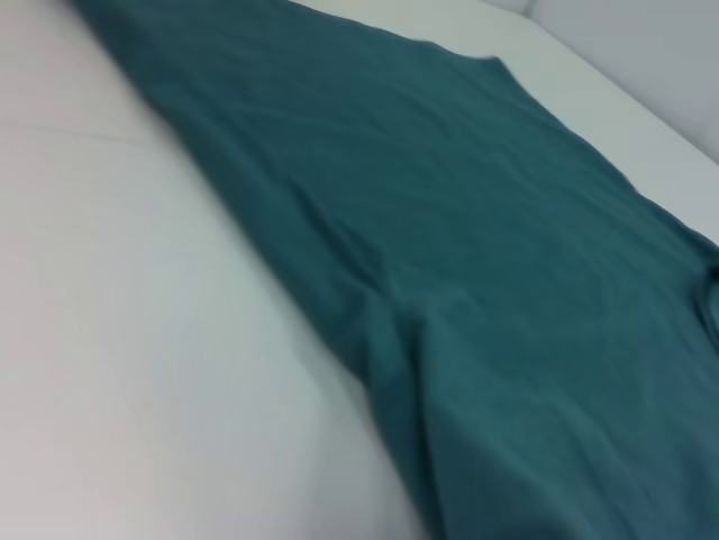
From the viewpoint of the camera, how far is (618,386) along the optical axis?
0.38m

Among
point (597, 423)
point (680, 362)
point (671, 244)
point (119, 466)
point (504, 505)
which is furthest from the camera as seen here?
point (671, 244)

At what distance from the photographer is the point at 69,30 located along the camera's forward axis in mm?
449

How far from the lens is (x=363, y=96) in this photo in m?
0.57

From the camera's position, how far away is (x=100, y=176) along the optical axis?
34.0 cm

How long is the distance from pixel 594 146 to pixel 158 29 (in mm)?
470

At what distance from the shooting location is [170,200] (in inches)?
13.68

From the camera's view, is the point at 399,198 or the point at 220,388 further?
the point at 399,198

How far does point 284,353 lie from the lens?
0.969 ft

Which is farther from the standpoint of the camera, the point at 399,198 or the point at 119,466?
the point at 399,198

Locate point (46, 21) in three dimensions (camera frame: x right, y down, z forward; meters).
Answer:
(-0.197, -0.163, 0.446)

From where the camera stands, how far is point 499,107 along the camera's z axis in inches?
27.21

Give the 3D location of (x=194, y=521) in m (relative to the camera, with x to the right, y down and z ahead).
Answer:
(-0.050, 0.078, 0.219)

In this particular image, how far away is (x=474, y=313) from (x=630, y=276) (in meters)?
0.18

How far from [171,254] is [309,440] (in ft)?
0.36

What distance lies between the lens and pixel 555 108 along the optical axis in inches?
31.38

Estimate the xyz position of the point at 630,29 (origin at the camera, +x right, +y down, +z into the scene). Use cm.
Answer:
(41.8, -36.8, 103.9)

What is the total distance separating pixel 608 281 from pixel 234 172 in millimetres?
268

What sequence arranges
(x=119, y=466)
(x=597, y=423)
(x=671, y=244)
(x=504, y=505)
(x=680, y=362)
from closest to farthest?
(x=119, y=466) → (x=504, y=505) → (x=597, y=423) → (x=680, y=362) → (x=671, y=244)

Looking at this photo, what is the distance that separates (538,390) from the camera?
0.34m

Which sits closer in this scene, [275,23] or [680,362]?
[680,362]
